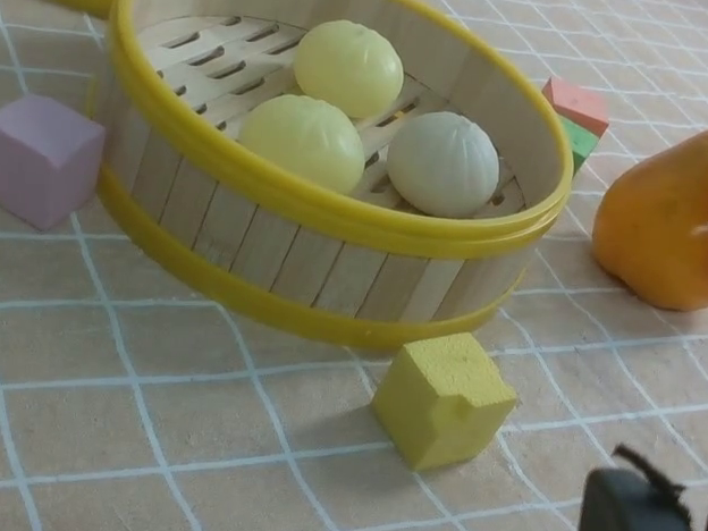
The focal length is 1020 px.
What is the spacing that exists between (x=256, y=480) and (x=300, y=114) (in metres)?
0.156

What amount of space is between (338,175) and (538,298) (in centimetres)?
13.1

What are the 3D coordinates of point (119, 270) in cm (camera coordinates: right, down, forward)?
(-9.2, 0.2, 39.9)

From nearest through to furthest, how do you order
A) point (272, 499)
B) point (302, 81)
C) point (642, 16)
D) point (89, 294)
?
1. point (272, 499)
2. point (89, 294)
3. point (302, 81)
4. point (642, 16)

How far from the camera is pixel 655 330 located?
1.692 ft

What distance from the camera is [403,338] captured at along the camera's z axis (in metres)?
0.425

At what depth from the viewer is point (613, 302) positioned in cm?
52.0

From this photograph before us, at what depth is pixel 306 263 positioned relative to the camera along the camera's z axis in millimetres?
393

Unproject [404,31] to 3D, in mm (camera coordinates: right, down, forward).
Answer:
(26, -124, 549)

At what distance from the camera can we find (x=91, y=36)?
0.521 meters

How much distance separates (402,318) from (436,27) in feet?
0.632

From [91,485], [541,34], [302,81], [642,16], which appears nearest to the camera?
[91,485]

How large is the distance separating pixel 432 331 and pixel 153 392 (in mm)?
128

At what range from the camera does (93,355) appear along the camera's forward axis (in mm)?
359

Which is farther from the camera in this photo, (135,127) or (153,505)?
(135,127)

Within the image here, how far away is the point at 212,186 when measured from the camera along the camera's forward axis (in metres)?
0.385

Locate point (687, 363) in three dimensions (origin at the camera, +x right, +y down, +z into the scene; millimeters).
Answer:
(159, 47, 504)

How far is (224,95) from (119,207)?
0.090 metres

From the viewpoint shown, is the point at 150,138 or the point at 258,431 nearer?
the point at 258,431

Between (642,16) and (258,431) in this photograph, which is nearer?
(258,431)

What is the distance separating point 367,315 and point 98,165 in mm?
126

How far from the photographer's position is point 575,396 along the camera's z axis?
447mm

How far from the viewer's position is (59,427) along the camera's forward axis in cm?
33.0
